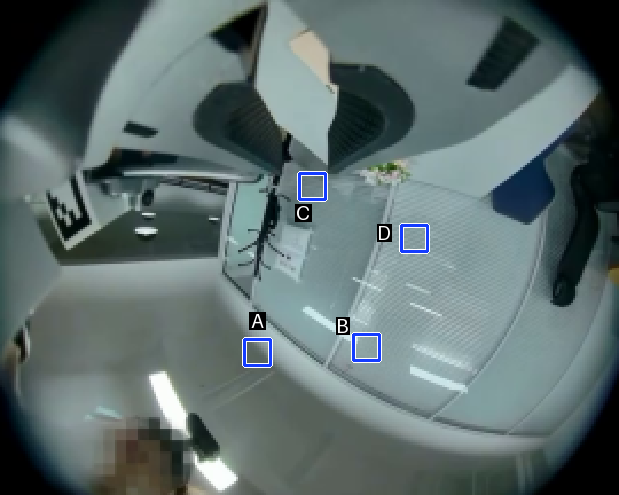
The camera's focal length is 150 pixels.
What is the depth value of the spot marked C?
115.8 centimetres

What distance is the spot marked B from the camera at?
93.4 centimetres

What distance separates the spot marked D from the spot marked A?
218.5 centimetres

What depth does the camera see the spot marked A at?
167.3 centimetres

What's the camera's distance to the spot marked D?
77.7 centimetres

